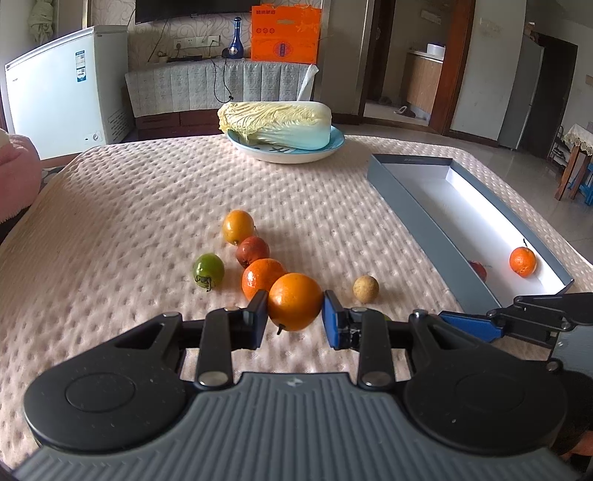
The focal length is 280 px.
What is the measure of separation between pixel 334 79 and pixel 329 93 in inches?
4.94

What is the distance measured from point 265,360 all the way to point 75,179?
0.435 meters

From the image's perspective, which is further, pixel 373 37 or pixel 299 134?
pixel 373 37

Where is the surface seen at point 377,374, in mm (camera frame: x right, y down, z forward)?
(20, 35, 59)

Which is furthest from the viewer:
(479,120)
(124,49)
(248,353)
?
(479,120)

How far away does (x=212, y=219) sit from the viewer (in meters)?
0.306

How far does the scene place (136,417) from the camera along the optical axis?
4.1cm

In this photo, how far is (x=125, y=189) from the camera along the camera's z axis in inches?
13.39

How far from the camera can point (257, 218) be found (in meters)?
0.316

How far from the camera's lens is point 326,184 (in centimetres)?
39.0

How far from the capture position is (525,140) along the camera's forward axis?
2.649 m

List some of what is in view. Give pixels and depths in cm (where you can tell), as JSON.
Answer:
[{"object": "mandarin", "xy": [261, 278], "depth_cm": 20.5}, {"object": "yellow-orange fruit", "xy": [238, 225], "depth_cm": 26.2}, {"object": "green fruit", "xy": [208, 271], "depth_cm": 22.1}, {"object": "bench", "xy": [148, 207], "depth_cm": 31.3}, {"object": "white chest freezer", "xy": [62, 88]}, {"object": "small tan fruit", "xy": [365, 289], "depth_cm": 22.4}]

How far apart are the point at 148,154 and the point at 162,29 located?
5.987 feet

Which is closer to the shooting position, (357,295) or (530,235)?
(357,295)

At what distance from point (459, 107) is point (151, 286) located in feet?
9.462

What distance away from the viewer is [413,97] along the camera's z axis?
9.455ft

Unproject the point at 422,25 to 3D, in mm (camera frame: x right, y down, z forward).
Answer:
(1615, -2640, 2508)

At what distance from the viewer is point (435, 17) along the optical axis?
2.412 metres
